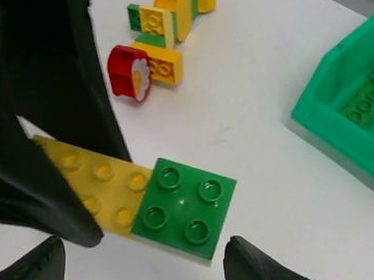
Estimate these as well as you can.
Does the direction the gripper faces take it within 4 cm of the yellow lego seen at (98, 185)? Yes
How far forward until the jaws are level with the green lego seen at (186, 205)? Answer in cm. 1.4 cm forward.
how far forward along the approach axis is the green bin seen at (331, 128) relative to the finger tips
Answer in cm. Roughly 20.7 cm ahead of the tips.
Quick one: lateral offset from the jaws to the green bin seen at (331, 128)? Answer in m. For the green bin seen at (331, 128): 0.173 m to the right.
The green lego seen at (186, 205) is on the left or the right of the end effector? Confirmed: right.
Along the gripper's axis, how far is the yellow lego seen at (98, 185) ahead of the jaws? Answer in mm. Around 37 mm to go.
